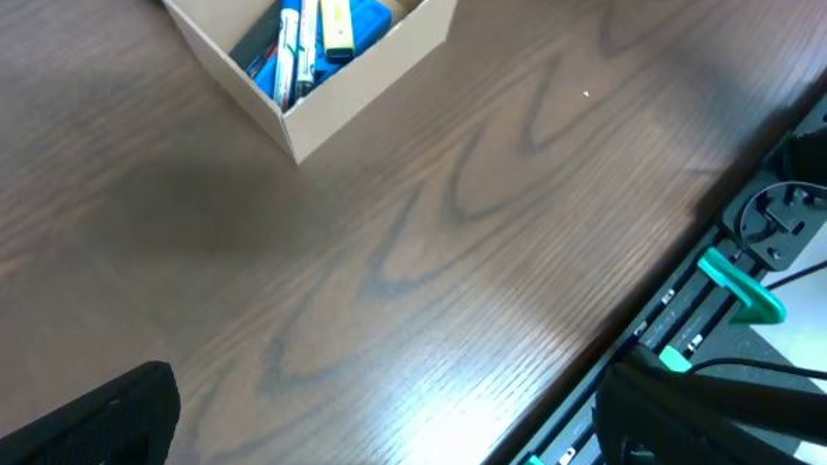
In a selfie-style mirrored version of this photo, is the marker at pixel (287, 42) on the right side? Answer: yes
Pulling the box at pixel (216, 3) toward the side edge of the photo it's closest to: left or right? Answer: left
